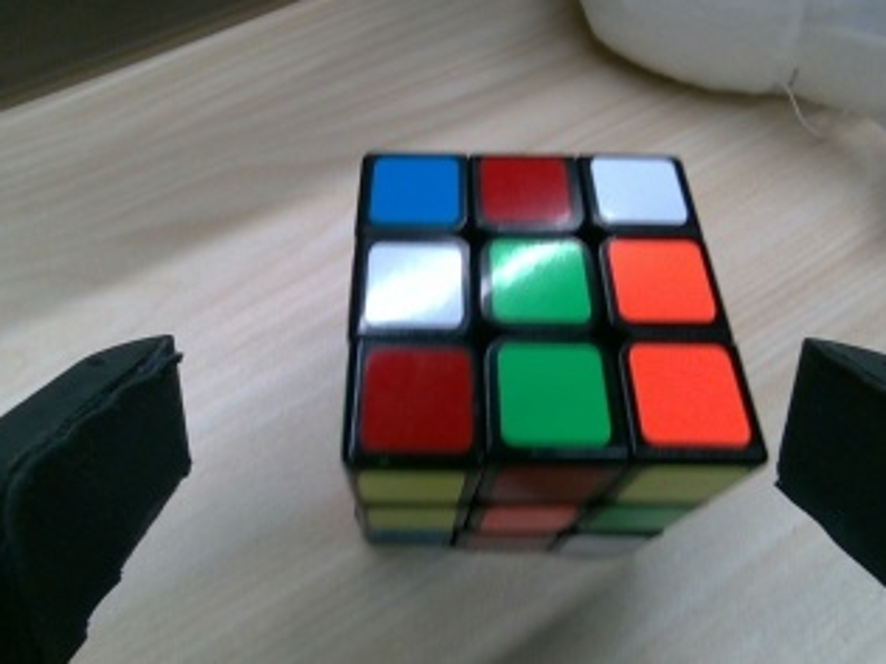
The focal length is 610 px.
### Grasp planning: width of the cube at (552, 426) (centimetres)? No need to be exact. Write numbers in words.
five centimetres

